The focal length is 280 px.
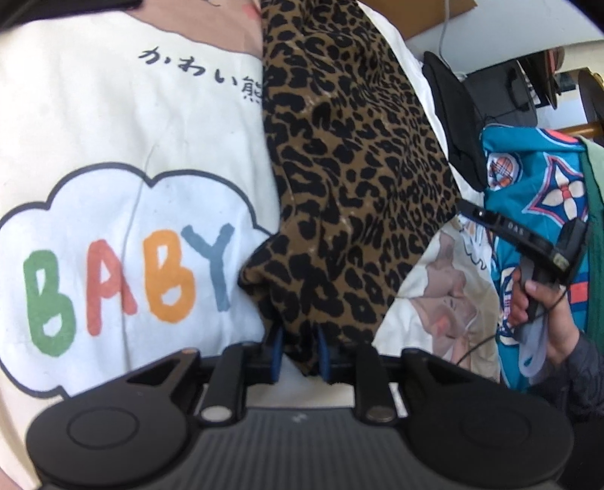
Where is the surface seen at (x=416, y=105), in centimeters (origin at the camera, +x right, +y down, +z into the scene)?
(17.5, -24.0, 34.1)

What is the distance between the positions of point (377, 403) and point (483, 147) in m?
0.778

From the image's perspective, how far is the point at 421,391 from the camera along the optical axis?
0.227ft

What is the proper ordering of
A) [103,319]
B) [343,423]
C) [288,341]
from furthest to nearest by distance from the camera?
[288,341], [103,319], [343,423]

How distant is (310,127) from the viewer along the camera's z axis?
19.4cm

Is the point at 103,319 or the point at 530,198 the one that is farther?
the point at 530,198

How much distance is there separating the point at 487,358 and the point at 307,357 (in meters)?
0.489

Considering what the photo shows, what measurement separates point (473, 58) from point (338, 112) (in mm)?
611

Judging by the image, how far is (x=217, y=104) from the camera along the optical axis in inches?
6.45

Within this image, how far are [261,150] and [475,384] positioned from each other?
183mm

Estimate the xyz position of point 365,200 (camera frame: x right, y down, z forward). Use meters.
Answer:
(0.053, -0.052, 0.216)

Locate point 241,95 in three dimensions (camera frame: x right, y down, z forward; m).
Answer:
(-0.043, -0.126, 0.176)

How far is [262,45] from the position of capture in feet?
0.611

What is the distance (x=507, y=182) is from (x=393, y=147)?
555 mm

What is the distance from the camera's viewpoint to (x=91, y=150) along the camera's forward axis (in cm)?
11.1

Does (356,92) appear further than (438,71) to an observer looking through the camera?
No

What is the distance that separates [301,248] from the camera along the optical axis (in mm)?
171

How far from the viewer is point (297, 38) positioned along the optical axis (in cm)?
17.6

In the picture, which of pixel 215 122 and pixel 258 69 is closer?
pixel 215 122

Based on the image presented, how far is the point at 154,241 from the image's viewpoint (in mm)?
134

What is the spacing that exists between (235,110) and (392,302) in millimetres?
202

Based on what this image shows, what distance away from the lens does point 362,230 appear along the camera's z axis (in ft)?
0.699

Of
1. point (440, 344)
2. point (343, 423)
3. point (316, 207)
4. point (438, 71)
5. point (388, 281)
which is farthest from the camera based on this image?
point (438, 71)
